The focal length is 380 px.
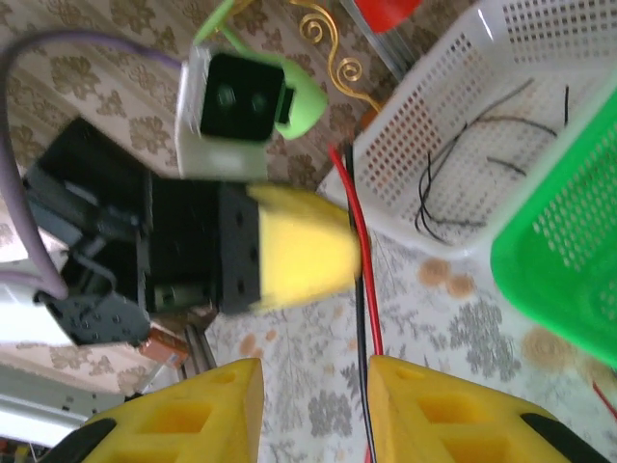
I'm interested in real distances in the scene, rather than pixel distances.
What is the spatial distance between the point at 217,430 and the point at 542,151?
0.470 meters

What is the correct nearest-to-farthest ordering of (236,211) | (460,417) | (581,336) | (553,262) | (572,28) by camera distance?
(460,417), (236,211), (581,336), (553,262), (572,28)

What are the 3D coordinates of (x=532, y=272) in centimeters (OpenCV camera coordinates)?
(17.0, 3.2, 28.8)

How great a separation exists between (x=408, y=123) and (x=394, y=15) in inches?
5.31

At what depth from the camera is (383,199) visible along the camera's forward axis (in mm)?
528

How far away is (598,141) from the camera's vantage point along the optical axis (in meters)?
0.292

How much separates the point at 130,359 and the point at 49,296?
0.576 m

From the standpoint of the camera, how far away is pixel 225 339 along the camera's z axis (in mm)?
667

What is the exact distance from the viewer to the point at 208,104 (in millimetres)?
169

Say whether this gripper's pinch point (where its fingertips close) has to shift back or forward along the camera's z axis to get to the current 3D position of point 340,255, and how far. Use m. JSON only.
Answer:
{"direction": "forward", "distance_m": 0.041}

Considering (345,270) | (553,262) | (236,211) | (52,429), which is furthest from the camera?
(52,429)

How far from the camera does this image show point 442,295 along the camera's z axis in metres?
0.414

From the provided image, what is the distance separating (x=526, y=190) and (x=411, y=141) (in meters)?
0.252

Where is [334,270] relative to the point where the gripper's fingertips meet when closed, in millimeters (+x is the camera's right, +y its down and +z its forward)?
(7, -22, 42)

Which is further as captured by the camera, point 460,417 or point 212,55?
point 212,55

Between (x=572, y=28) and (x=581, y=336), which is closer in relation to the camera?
(x=581, y=336)

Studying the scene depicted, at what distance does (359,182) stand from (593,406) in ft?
1.115

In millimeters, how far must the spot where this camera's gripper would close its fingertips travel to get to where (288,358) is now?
457

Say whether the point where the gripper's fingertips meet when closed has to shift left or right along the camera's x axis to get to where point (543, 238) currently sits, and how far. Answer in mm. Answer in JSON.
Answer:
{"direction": "right", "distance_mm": 183}

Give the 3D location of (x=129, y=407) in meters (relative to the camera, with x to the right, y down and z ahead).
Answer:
(-0.033, 0.032, 0.069)

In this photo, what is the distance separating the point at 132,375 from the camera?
2.528 feet

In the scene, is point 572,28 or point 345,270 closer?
point 345,270

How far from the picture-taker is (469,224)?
434 millimetres

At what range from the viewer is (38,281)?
26.0 centimetres

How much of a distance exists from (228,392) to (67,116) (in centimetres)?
68.4

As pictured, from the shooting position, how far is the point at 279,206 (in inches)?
5.68

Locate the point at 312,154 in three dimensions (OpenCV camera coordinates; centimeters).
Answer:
(0.3, -16.4, 81.0)
